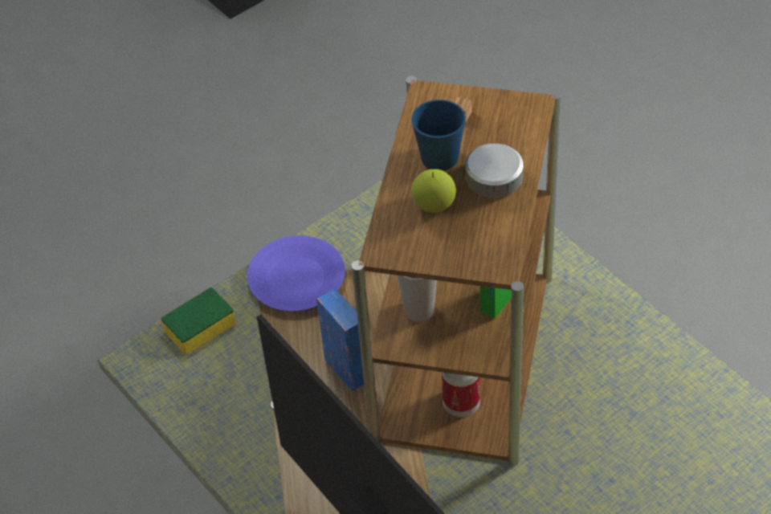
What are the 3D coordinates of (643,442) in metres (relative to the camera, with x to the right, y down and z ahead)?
(0.422, 0.303, 2.488)

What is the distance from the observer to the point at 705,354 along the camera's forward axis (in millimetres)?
2596

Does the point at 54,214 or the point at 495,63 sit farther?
the point at 495,63

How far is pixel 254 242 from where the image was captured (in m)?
3.661

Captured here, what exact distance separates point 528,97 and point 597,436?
22.52 inches

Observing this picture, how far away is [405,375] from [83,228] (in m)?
1.399

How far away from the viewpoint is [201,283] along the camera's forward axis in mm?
3586

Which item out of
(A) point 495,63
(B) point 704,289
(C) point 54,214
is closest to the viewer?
(B) point 704,289

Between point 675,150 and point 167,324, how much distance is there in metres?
1.629

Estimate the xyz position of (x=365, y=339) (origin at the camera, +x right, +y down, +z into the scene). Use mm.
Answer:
(-30, 124, 2291)

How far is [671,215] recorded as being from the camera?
11.966 feet

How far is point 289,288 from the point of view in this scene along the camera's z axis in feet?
8.963

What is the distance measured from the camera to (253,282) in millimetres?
2729

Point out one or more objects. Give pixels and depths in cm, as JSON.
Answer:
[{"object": "box", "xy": [340, 337], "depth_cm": 249.1}, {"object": "can", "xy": [494, 170], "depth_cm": 223.0}]

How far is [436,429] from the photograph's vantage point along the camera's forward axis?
2.511 m

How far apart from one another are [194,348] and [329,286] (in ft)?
0.869

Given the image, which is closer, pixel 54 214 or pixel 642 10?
pixel 54 214

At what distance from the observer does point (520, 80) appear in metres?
3.978
